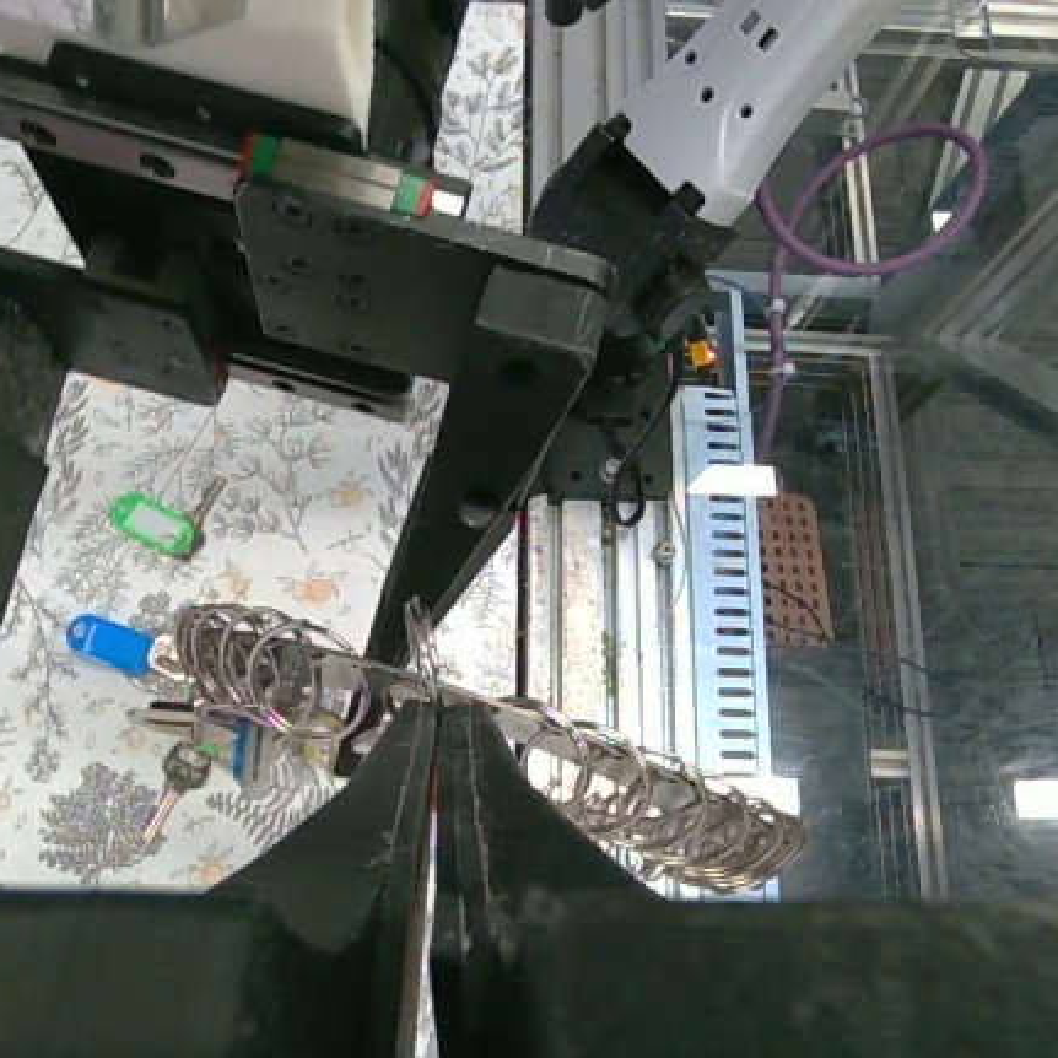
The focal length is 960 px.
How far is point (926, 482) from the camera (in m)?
0.555
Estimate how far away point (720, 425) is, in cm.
55.4
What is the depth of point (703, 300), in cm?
45.2
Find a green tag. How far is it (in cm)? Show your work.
Pixel: (163, 529)
Opposite edges: (117, 506), (194, 544)
Size in the image = sqrt((194 - 117)^2 + (544 - 506)^2) = 86 px
Physical size ≈ 4.9 cm
Distance from the camera = focal length * physical size / size in the image = 960 * 4.9 / 86 = 54.7 cm
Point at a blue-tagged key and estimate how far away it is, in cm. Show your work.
Pixel: (101, 639)
Opposite edges: (67, 628), (148, 657)
Size in the image = sqrt((148 - 67)^2 + (657 - 628)^2) = 86 px
Physical size ≈ 4.4 cm
Distance from the camera = focal length * physical size / size in the image = 960 * 4.4 / 86 = 49.1 cm
